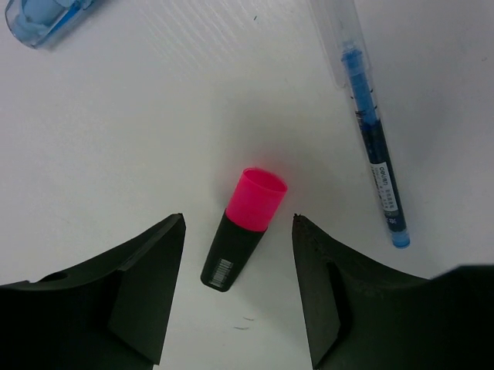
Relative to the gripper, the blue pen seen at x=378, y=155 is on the right.
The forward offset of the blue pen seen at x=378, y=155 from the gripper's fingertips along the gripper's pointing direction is 2.3 cm.
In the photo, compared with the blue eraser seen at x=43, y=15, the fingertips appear lower.
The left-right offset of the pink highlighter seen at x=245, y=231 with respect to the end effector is 0.4 cm to the right.
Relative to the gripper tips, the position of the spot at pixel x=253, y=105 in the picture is higher.
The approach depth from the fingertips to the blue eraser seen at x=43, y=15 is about 7.3 cm.
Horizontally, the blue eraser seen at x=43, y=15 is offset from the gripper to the left.
